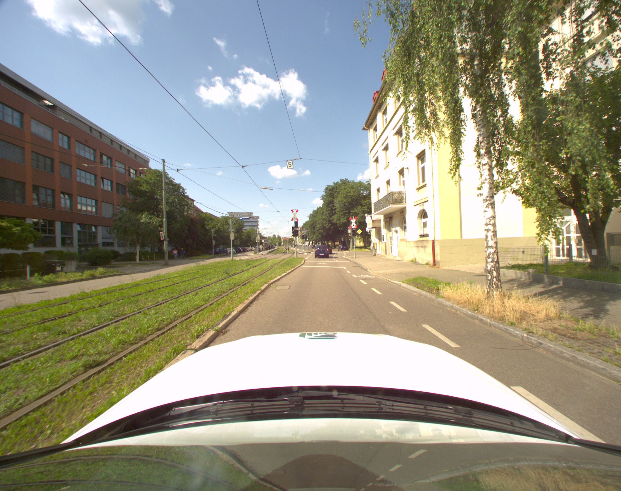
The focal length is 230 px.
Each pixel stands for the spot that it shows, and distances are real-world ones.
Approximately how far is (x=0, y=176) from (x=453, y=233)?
45377 mm

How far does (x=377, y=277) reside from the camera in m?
11.0

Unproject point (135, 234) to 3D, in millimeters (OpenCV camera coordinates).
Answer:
(-18274, -974, 23593)

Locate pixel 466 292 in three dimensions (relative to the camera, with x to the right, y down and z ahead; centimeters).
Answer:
(368, 115, 562)

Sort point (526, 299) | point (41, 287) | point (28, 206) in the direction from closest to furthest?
point (526, 299)
point (41, 287)
point (28, 206)

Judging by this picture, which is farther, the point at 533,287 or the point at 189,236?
the point at 189,236

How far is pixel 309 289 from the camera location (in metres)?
7.70

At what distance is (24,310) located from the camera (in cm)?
576

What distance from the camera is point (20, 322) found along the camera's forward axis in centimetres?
500

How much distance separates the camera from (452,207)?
43.5 ft

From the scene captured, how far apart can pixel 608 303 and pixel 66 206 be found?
52.3m

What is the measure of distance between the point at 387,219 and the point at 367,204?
22.9m

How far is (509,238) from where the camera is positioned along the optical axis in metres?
13.3

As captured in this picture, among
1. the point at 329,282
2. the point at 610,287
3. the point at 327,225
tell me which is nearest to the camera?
the point at 610,287

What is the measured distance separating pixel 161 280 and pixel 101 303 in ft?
14.1

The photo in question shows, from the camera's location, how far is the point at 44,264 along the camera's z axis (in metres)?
15.3

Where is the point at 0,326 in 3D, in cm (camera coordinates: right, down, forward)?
(-634, 165, 469)

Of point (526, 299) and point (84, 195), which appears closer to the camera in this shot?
point (526, 299)

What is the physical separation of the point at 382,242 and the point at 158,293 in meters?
20.1

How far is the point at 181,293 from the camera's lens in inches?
302

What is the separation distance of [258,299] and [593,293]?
337 inches

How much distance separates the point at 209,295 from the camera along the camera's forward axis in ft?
23.3

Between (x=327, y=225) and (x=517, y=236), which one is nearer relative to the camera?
(x=517, y=236)
